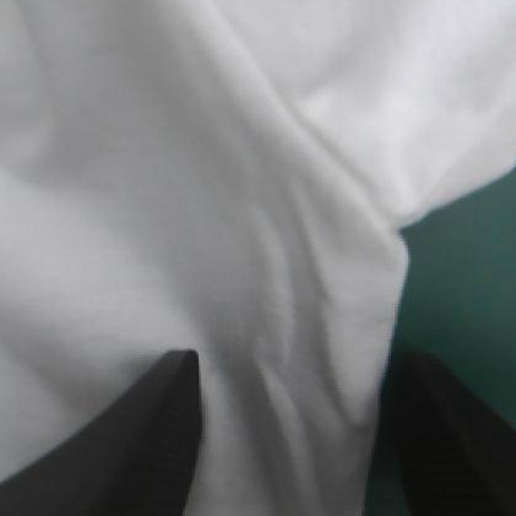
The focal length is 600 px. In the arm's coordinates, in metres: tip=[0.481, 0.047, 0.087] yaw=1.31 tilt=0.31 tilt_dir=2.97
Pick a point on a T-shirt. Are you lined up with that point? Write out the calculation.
T-shirt: at (161, 159)
Going straight down, the gripper lands at: (300, 393)
Gap right in the picture ≈ -0.028 m
Gap up in the picture ≈ 0.046 m
Picture right, in the arm's axes = (cos(yaw), sin(yaw)) = (cos(1.31), sin(1.31)) = (0.258, 0.966)
Picture up, in the arm's axes = (-sin(yaw), cos(yaw)) = (-0.966, 0.258)
Move = gap right · picture right + gap up · picture up = -0.028 · (0.258, 0.966) + 0.046 · (-0.966, 0.258) = (-0.052, -0.015) m
Target = tip + move = (0.481, 0.047) + (-0.052, -0.015) = (0.429, 0.032) m
Distance to move = √((-0.052)² + (-0.015)²) = 0.054 m
Lined up (within 0.02 m)? 0.054 ≥ 0.02, so no
